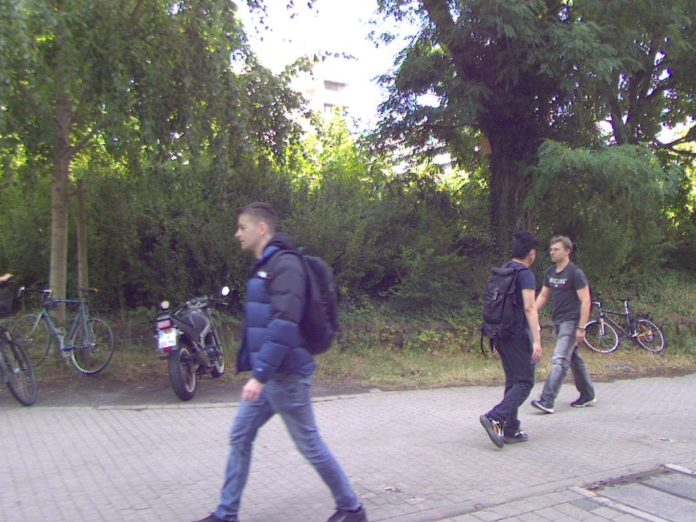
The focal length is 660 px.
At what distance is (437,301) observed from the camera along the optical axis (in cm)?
1107

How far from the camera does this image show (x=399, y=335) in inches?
411

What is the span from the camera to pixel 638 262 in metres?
13.5

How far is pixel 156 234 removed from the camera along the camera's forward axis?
32.0 ft

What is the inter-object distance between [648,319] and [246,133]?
7.65m

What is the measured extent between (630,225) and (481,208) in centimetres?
285

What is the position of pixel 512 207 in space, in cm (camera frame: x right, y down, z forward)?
(303, -95, 1224)

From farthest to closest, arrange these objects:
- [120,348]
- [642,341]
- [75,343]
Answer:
[642,341] > [120,348] > [75,343]

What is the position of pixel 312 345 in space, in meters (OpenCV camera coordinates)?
(-0.20, 0.44, 3.59)

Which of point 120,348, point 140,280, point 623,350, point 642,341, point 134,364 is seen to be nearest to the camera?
point 134,364

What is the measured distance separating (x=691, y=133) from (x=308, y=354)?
1462 cm

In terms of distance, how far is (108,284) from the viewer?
10.1 metres

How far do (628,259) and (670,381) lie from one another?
15.0 ft

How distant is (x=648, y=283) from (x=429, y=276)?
4.74m

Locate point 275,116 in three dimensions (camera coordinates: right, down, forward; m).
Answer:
(-1.02, -1.94, 9.24)

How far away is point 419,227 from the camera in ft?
38.5

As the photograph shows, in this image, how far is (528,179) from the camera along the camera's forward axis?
35.6ft

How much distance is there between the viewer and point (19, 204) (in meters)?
9.80

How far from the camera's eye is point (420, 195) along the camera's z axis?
453 inches

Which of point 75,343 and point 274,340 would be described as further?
point 75,343

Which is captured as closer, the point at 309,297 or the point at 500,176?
the point at 309,297

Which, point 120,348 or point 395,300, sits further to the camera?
point 395,300

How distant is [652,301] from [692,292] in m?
1.36
